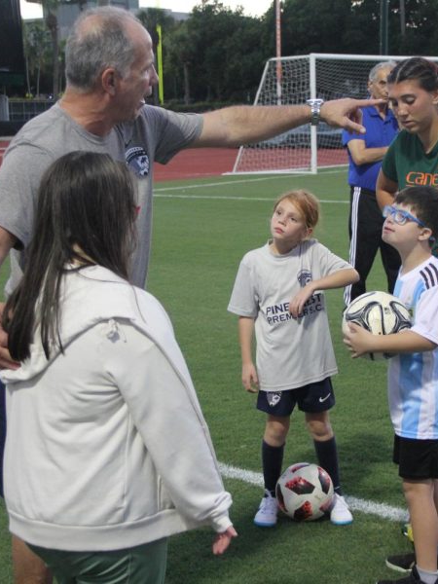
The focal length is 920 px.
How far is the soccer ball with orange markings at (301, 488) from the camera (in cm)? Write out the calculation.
Endpoints: (275, 493), (334, 493)
Physical span ≈ 29.0 cm
Apparent span = 334 − 275 = 59 px
Distance from the camera = focal length × physical span ÷ apparent span = 920 × 29.0 ÷ 59 = 452.2 cm
